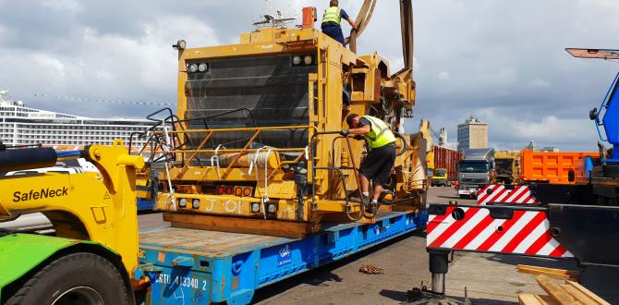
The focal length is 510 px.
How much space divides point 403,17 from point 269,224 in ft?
20.5

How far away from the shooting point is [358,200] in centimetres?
631

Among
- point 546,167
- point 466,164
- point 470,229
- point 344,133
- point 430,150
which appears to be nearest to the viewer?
point 470,229

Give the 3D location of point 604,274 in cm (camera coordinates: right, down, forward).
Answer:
(437, 181, 752)

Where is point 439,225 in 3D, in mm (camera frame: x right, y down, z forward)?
(1294, 723, 5066)

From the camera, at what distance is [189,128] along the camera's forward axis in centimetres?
775

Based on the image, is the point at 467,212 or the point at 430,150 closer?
the point at 467,212

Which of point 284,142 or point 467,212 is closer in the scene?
point 467,212

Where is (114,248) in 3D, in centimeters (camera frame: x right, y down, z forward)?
(-158, 77, 410)

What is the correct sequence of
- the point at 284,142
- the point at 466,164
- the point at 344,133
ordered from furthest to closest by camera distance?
the point at 466,164 → the point at 284,142 → the point at 344,133

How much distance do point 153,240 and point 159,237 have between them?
322 mm

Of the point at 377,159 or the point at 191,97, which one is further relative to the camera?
the point at 191,97

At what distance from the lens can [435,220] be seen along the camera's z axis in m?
5.09

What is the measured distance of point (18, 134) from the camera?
209ft

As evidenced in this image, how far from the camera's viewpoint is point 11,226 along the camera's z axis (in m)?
8.09

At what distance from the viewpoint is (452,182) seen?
4553cm

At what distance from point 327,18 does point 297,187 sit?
339cm

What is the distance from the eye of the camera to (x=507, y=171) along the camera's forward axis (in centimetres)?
3189

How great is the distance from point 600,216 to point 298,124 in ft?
12.4

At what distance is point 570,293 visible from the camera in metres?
4.35

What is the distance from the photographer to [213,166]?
6.85 m

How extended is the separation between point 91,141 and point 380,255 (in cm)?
6137

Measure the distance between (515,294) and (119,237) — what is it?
16.0ft
